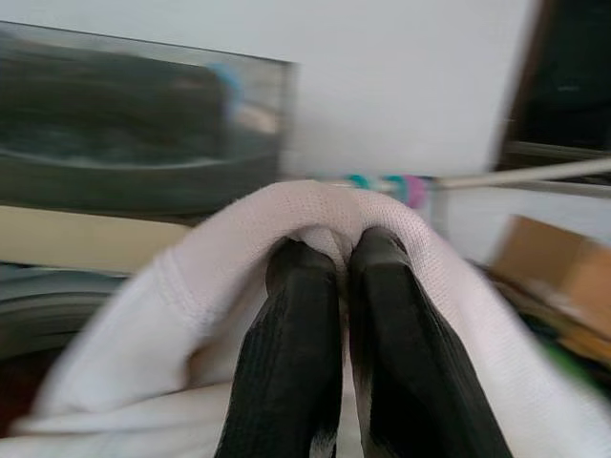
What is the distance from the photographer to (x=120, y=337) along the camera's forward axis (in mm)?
97

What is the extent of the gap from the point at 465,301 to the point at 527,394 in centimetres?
3.2

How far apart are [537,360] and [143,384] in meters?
0.11

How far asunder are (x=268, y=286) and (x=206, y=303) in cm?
1.6

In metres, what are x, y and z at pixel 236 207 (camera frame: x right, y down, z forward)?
(-0.015, -0.004, 0.087)

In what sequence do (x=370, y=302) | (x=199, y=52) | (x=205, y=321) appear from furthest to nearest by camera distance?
(x=199, y=52) > (x=205, y=321) > (x=370, y=302)

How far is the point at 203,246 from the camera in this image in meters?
0.09

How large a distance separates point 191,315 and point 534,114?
1.01 meters

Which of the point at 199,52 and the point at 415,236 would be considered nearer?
the point at 415,236

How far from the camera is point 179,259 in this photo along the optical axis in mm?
89

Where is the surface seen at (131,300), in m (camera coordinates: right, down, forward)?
(-0.042, 0.018, 0.094)

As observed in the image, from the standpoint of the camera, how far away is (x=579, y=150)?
2.935 feet

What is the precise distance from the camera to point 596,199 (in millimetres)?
869

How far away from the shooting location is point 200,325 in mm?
89

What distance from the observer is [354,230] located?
0.09 m

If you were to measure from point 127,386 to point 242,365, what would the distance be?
0.06 m

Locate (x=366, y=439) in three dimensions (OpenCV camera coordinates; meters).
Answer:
(0.010, 0.036, 0.065)

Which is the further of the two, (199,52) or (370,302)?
(199,52)

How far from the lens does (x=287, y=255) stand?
0.08 metres

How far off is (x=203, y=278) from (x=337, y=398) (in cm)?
4.0

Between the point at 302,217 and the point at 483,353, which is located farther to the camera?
the point at 483,353

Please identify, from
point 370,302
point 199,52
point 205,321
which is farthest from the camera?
point 199,52

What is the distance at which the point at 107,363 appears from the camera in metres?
0.10
